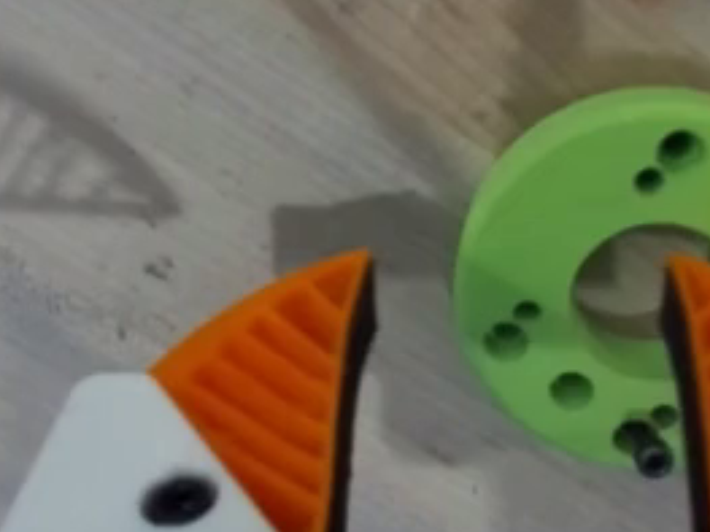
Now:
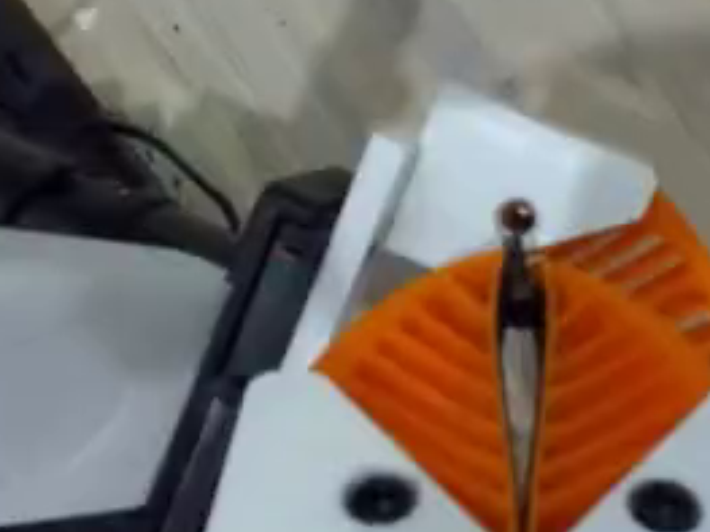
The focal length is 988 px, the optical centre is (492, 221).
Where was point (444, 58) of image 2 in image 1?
out of view
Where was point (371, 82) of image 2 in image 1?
out of view
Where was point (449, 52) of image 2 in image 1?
out of view
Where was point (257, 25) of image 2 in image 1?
out of view
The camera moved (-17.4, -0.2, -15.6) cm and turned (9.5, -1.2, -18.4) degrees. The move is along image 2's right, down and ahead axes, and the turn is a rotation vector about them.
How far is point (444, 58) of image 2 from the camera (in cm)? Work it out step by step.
Match in image 1: out of view, so can't triangulate
Depth by eye ≈ 40.2 cm
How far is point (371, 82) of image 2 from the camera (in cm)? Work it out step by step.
Match in image 1: out of view, so can't triangulate
Depth by eye ≈ 40.9 cm
